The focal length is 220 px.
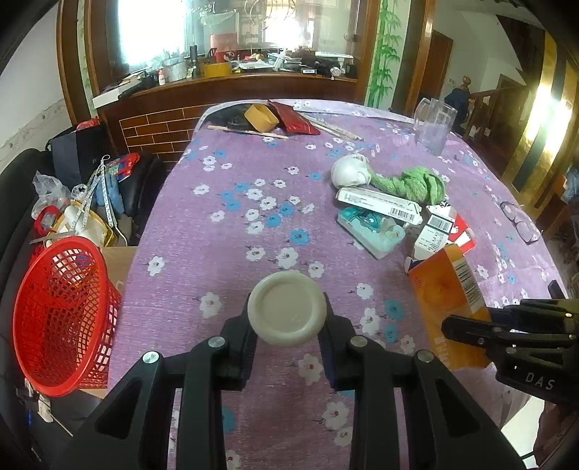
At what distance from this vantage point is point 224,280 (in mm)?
221

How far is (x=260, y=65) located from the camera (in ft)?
2.148

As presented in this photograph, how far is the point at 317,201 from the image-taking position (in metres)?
0.305

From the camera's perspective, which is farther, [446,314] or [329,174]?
[329,174]

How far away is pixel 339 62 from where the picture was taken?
67.4 centimetres

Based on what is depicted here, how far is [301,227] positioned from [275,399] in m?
0.193

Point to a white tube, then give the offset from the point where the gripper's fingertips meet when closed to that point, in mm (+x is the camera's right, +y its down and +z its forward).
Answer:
(287, 313), offset (0, -8, -53)

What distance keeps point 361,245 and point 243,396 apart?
20.9cm

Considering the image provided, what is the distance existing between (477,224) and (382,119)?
1.561ft

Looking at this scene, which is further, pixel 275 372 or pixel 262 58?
pixel 262 58

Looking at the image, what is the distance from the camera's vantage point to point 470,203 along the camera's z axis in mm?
352

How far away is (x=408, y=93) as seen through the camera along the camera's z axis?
2.392 ft

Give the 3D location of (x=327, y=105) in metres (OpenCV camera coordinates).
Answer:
(0.122, -0.426, 0.594)

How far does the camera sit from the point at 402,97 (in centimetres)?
77.5

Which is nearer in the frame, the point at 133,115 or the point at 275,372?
the point at 275,372

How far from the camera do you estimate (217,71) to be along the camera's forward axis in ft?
1.994

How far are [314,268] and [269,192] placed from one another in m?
0.138

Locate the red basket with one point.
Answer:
(60, 314)

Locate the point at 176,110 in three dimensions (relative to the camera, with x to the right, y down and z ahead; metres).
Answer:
(-0.455, -0.536, 0.709)
